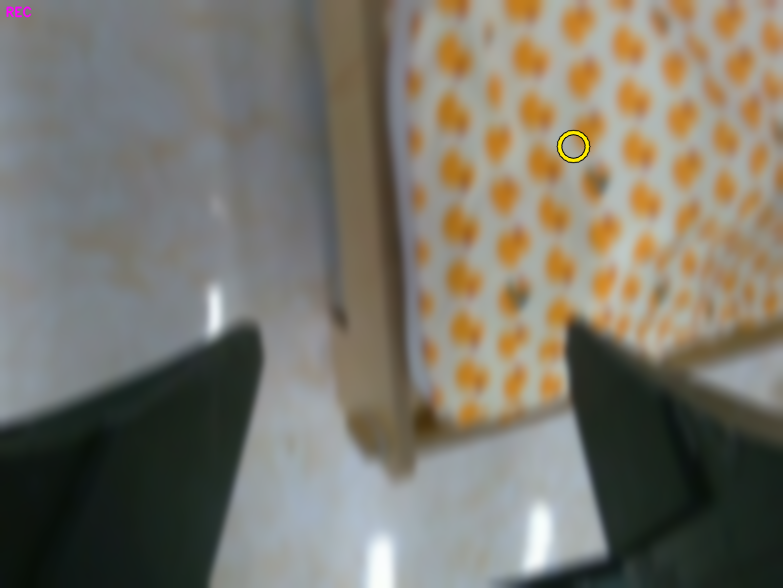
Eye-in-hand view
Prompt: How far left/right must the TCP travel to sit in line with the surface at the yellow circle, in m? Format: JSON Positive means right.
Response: {"right_m": 0.068}

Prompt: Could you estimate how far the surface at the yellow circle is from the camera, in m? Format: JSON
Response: {"answer_m": 0.220}

